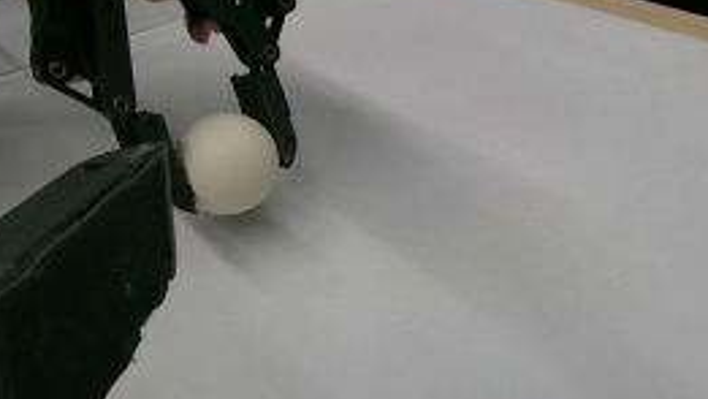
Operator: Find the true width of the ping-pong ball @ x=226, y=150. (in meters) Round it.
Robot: 0.03 m
